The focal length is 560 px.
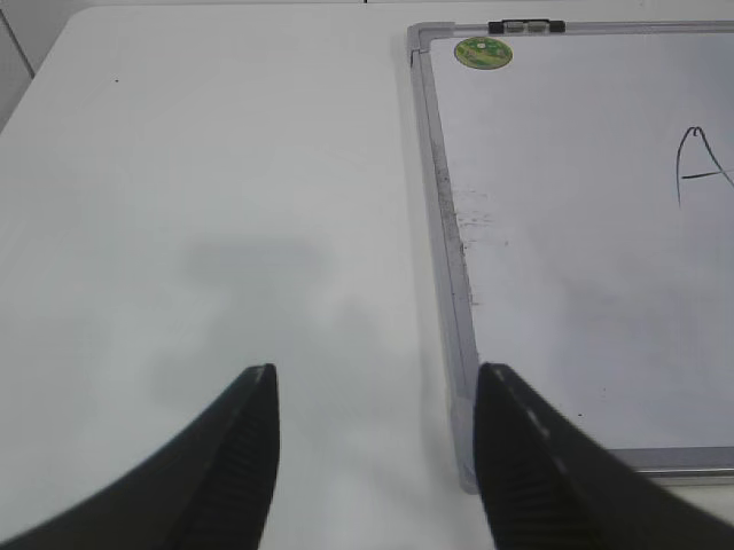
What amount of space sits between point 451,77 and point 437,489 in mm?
364

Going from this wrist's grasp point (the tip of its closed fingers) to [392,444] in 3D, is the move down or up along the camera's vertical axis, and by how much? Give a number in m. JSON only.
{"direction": "down", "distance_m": 0.073}

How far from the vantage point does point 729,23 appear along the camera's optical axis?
1.872ft

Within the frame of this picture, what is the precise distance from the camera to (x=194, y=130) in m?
0.490

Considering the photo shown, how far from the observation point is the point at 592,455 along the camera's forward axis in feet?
0.271

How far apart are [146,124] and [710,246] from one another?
0.454m

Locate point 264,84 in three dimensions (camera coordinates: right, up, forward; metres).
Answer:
(-0.096, 0.161, 0.530)

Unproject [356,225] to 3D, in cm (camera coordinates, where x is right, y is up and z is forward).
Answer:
(-0.8, 2.3, 41.8)

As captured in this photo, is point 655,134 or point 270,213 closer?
point 270,213

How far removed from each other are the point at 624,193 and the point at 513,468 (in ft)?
1.246

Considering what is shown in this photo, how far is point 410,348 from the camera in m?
0.352

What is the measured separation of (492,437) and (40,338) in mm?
345

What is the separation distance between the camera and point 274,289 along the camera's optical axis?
0.382 meters

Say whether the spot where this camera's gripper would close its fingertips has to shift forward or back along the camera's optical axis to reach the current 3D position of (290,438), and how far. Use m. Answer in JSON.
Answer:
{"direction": "forward", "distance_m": 0.197}

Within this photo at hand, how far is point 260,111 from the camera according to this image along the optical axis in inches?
19.85

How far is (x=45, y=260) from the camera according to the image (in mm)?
401

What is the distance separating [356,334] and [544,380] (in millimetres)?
116

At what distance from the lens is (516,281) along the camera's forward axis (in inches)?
14.78

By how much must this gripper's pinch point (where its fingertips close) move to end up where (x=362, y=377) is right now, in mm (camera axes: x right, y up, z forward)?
(-5, -41, 220)

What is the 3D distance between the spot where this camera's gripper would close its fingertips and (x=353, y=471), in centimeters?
20.3

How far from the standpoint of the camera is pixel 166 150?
0.473 meters

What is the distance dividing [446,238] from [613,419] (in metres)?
0.155

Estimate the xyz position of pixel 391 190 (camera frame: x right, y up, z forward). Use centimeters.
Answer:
(1.9, 5.1, 44.0)

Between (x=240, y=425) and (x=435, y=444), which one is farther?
(x=435, y=444)

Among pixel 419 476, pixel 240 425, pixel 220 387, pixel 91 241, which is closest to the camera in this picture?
pixel 240 425

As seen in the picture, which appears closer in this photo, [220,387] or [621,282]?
[220,387]

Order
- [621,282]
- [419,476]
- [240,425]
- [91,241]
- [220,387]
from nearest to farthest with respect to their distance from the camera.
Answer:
1. [240,425]
2. [419,476]
3. [220,387]
4. [621,282]
5. [91,241]
